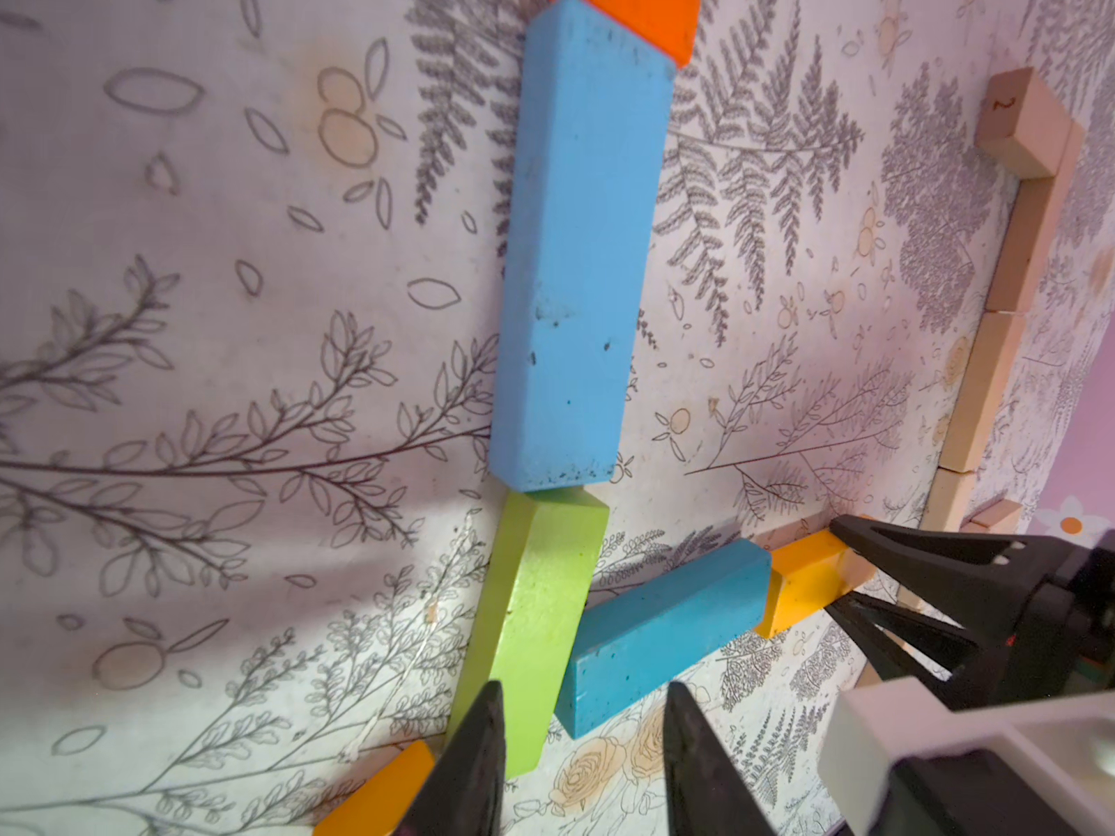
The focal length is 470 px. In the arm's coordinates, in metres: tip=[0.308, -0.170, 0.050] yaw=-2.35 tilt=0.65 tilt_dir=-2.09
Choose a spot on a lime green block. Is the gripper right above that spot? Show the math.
Lime green block: pixel (539, 622)
Going straight down, the gripper lands at: (529, 628)
Gap right in the image ~ 0.003 m
Gap up in the image ~ 0.000 m
Image right, in the arm's axes = (cos(yaw), sin(yaw)) = (cos(-2.35), sin(-2.35)) = (-0.703, -0.711)
Image up, in the arm's axes = (-sin(yaw), cos(yaw)) = (0.711, -0.703)
Move = gap right * image right + gap up * image up = 0.003 * (-0.703, -0.711) + 0.000 * (0.711, -0.703) = (-0.002, -0.002) m
New position = tip + move = (0.308, -0.170) + (-0.002, -0.002) = (0.306, -0.172) m
Distance to move = sqrt((-0.002)**2 + (-0.002)**2) = 0.003 m
Lined up (within 0.02 m)? 0.003 < 0.02, so yes
